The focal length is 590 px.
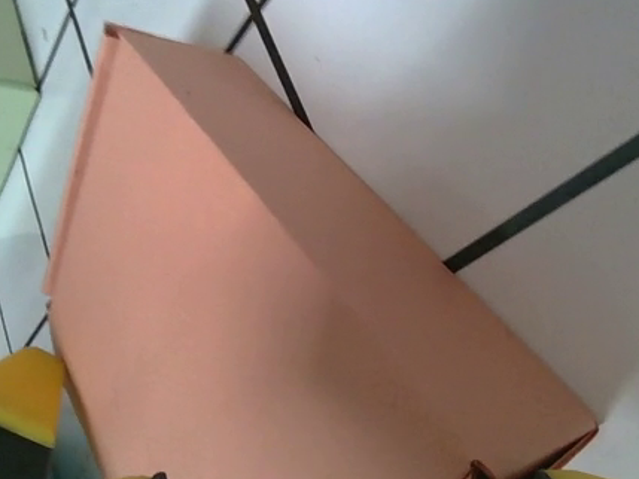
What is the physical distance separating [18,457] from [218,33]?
147mm

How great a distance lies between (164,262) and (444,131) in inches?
2.99

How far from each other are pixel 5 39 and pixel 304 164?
245 mm

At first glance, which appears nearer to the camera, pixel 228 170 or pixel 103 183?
pixel 228 170

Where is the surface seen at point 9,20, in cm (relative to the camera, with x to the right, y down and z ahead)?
(-16.4, -11.6, 32.3)

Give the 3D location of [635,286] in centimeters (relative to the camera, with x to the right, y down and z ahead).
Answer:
(5.8, 0.9, 10.6)

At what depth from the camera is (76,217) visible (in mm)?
190

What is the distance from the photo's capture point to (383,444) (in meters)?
0.100

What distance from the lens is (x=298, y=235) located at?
119mm

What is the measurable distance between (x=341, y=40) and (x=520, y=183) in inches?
2.57

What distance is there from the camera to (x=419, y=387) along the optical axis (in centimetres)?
9.7

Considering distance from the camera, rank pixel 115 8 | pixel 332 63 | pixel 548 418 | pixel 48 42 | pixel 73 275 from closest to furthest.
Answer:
pixel 548 418, pixel 332 63, pixel 73 275, pixel 115 8, pixel 48 42

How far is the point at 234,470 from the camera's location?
5.14 inches

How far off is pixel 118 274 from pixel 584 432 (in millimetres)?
127

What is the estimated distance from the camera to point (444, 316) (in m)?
0.118

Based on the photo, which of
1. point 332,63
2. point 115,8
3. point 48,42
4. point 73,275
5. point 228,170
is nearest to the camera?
point 228,170

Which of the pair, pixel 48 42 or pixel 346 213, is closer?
pixel 346 213

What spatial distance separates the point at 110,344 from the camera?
176mm

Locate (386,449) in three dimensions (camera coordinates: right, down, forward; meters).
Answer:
(0.012, 0.037, 0.099)

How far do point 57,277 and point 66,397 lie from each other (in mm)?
43

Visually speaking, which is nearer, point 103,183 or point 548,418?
point 548,418

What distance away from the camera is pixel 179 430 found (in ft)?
0.485

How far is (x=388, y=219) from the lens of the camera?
0.469 feet
